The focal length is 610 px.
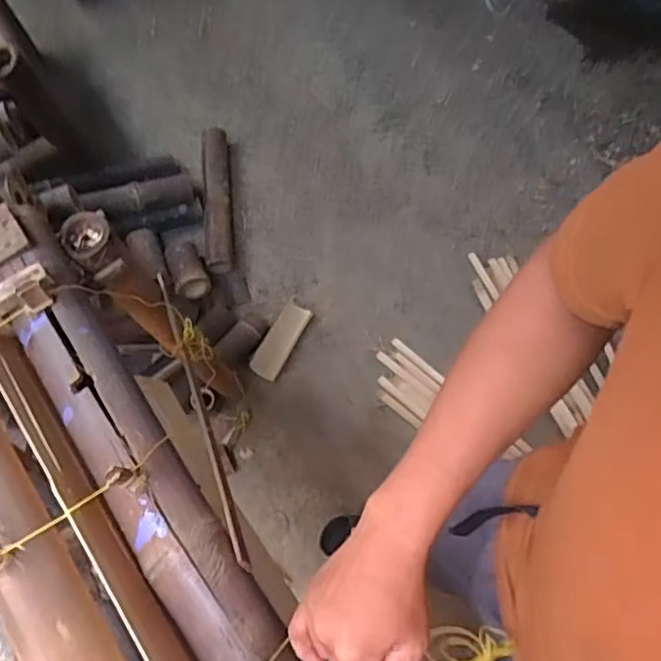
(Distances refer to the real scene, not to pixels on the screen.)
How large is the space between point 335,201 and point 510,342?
1.41m

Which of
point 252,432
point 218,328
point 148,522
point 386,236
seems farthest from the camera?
point 386,236

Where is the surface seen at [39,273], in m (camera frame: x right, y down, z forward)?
(-0.265, -0.052, 0.536)

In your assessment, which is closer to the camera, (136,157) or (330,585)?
(330,585)

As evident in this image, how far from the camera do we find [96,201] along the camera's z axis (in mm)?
1502

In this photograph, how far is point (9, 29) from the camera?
1554 millimetres

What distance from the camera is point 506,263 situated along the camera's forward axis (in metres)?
1.69

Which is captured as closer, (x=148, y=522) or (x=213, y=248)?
(x=148, y=522)

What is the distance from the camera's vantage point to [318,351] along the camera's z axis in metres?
1.56

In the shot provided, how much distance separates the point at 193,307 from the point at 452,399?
123.7 cm

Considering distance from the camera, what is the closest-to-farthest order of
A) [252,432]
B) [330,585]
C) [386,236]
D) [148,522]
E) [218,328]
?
[330,585] < [148,522] < [252,432] < [218,328] < [386,236]

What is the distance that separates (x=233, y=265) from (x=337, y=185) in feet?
1.36

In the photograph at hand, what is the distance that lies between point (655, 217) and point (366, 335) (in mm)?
1294

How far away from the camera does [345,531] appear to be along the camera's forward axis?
4.497 feet

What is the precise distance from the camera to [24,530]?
1.619 ft

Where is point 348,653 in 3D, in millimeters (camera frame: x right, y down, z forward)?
(12, 225, 424)

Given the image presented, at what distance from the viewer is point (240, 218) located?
1.71 meters

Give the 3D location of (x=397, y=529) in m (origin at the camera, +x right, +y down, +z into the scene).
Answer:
(0.048, 0.144, 0.445)

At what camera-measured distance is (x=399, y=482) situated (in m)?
0.46

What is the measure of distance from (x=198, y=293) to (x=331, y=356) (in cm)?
38.5

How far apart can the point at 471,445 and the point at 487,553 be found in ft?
0.87

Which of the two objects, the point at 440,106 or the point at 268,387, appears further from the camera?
the point at 440,106

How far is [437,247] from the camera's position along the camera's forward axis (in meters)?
1.85
